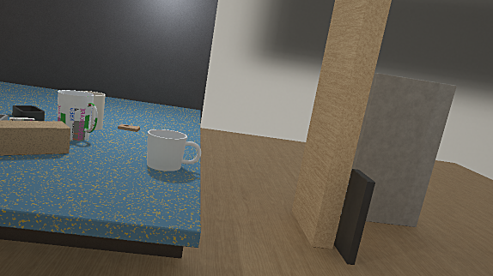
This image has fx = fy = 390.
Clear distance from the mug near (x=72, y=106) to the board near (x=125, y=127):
146 millimetres
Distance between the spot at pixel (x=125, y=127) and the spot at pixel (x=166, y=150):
403 millimetres
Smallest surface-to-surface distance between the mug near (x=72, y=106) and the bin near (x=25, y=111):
144 millimetres
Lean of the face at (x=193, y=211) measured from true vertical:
90°
